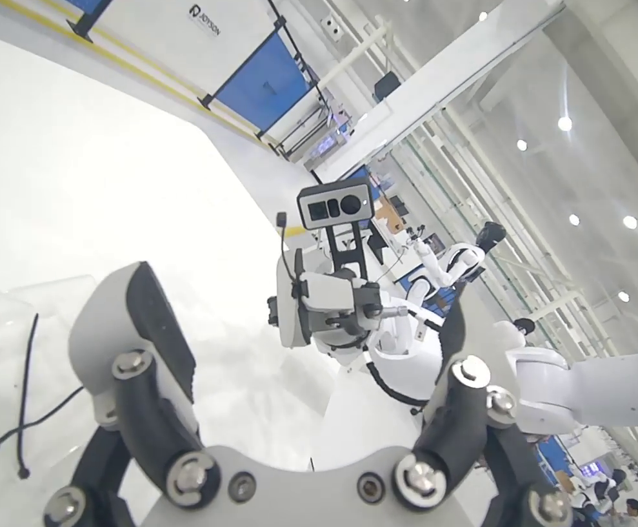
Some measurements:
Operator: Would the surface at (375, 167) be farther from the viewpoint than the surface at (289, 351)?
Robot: Yes.
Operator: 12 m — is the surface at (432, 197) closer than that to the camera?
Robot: Yes.
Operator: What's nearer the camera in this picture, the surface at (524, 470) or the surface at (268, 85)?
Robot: The surface at (524, 470).
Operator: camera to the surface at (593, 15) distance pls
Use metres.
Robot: 2.82 m.
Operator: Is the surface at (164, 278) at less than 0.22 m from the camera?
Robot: No.
